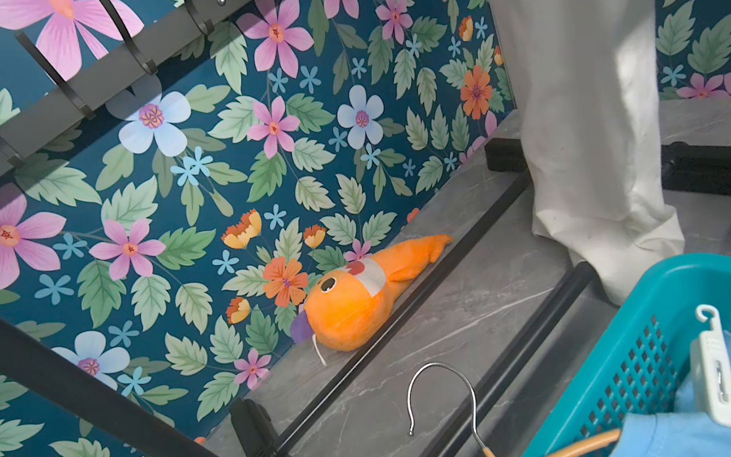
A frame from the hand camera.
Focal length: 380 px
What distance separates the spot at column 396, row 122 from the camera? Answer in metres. Somewhere near 0.667 metres.
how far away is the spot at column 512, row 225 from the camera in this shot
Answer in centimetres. It's about 54.9 centimetres away.
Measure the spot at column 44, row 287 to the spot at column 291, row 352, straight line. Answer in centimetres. Around 30.4 centimetres.
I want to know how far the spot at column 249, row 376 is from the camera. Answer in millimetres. 576 millimetres or so.
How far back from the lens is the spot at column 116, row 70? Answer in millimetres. Around 418 millimetres.
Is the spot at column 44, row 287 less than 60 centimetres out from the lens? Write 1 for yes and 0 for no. 1
